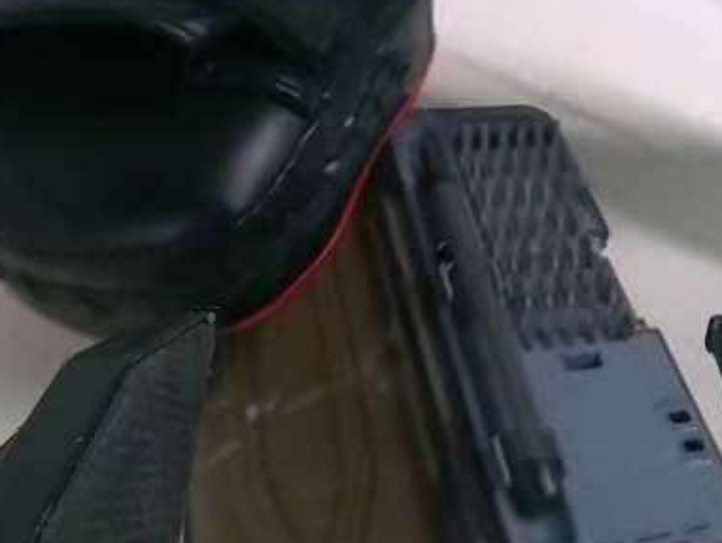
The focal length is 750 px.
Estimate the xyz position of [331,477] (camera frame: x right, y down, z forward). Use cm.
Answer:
(-0.8, 6.1, 21.9)

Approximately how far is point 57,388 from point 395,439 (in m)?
0.165

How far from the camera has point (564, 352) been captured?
24.4cm

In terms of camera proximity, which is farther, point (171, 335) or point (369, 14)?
point (369, 14)

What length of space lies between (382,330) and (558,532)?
8.6cm

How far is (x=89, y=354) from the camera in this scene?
79mm

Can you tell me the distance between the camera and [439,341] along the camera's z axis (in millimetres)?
247

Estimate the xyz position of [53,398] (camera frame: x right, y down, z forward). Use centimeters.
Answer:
(-2.9, 1.2, 7.2)

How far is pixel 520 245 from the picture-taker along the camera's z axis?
0.894ft

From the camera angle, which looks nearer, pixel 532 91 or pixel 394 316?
pixel 394 316

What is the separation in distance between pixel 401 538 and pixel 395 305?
0.082 metres

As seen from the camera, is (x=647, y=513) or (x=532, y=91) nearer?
(x=647, y=513)

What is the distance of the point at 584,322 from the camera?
0.253 meters

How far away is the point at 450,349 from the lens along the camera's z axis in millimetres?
243

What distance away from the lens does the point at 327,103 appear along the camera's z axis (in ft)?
0.690

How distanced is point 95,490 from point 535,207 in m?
0.242

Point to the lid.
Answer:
(322, 477)

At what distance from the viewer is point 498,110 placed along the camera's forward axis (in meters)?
0.321
